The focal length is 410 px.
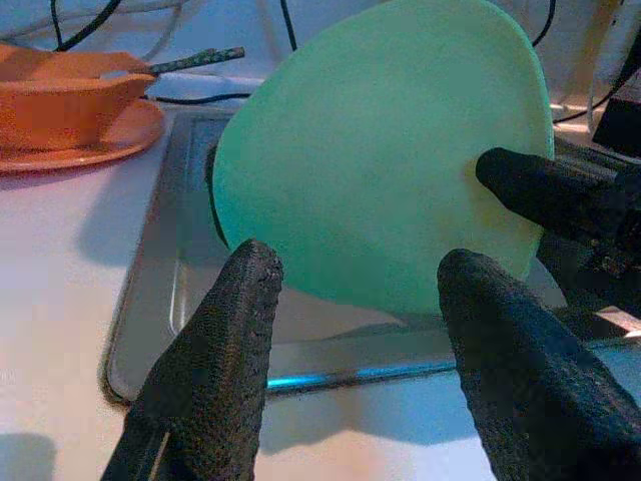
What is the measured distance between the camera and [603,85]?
21.92 inches

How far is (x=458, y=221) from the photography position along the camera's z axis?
0.624ft

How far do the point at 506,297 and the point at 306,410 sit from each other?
0.277 feet

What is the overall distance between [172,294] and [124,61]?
0.932 feet

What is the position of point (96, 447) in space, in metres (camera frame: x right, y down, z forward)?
(-0.066, 0.059, 0.116)

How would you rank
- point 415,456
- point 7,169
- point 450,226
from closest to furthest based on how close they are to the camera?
point 415,456 → point 450,226 → point 7,169

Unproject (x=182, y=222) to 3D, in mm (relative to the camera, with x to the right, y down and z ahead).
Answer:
(-84, -13, 238)

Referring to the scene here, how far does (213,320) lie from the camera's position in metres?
0.07

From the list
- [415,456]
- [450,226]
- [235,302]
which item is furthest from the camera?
[450,226]

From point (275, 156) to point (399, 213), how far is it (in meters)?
0.10

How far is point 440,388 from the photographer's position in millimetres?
147

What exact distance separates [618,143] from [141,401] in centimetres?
63.8

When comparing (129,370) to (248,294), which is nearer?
(248,294)

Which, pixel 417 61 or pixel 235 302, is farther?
pixel 417 61

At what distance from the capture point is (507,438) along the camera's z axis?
0.07 meters

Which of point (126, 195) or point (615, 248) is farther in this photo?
point (126, 195)

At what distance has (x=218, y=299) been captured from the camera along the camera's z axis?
0.08 meters

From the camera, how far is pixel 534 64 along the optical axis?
176mm

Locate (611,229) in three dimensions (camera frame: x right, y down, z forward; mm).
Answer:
(103, -5, 143)

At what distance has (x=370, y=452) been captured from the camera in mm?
124

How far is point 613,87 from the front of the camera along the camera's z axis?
21.38 inches

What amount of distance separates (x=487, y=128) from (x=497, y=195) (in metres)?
0.03
